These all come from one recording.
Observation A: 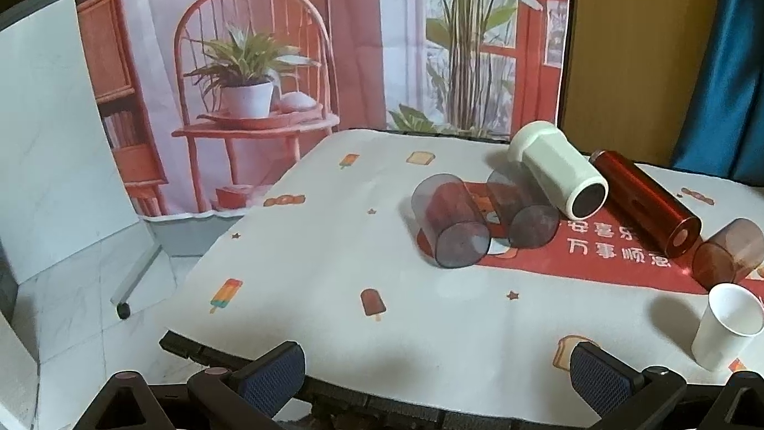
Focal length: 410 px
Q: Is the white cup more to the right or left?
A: right
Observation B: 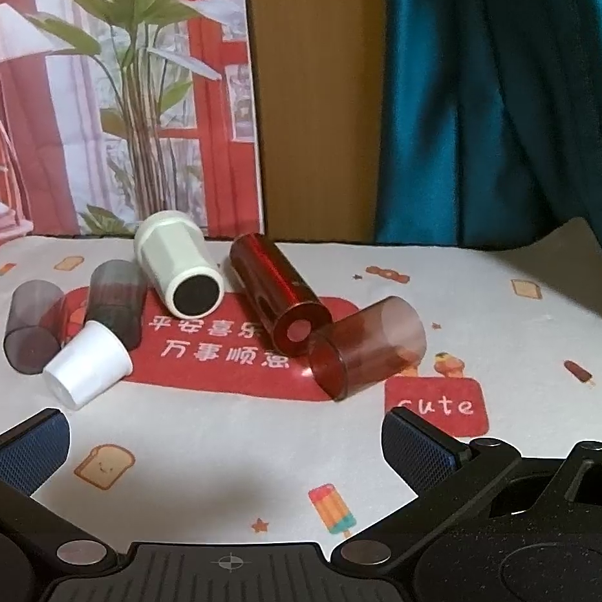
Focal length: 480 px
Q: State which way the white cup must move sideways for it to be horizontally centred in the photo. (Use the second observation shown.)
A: right
